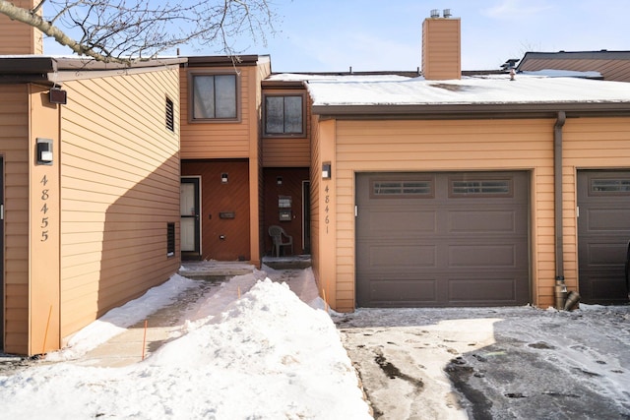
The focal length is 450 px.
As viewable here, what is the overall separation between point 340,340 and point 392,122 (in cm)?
366

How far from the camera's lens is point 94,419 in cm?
314

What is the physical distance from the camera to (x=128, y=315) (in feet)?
22.7

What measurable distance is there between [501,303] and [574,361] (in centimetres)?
256

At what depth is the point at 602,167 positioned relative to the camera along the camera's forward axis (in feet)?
24.0

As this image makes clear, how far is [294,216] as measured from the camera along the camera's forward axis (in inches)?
542

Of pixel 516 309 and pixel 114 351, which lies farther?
pixel 516 309

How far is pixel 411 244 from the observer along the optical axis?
24.3 feet

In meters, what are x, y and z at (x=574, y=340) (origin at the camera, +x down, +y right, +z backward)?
(1.61, 3.20, -5.56)

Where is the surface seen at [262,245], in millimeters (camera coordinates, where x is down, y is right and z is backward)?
(1006, -1494, -12797)

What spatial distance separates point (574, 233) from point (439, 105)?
3027mm

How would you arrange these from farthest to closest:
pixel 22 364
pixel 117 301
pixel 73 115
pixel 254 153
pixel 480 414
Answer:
pixel 254 153 > pixel 117 301 > pixel 73 115 > pixel 22 364 > pixel 480 414

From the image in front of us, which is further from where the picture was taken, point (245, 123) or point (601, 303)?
point (245, 123)

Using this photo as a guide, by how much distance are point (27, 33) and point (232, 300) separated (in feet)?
25.1

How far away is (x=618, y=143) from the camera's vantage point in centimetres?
727

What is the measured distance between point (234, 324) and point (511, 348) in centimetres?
325

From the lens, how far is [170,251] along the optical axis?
33.8ft

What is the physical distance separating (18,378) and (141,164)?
513 cm

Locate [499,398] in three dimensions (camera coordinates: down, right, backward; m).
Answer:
(1.66, 1.62, -3.95)

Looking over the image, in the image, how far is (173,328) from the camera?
6.25 metres

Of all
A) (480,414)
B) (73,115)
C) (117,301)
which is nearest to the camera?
(480,414)

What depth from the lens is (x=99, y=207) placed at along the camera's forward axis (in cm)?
665

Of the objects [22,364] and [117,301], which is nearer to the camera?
[22,364]
